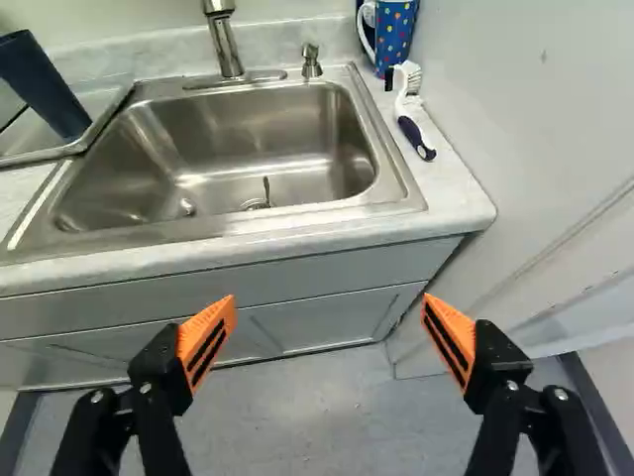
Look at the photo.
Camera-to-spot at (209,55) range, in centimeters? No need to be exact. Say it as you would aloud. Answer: fifty-nine centimetres
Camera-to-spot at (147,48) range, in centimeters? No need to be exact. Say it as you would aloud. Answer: fifty-six centimetres
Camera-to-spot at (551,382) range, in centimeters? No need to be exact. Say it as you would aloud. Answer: ninety-six centimetres
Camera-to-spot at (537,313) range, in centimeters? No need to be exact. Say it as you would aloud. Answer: twenty-nine centimetres
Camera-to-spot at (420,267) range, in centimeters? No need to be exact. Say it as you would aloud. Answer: forty-three centimetres
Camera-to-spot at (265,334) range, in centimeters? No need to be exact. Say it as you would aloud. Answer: sixty-six centimetres
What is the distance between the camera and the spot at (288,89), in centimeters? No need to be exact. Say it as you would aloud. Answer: fifty-seven centimetres
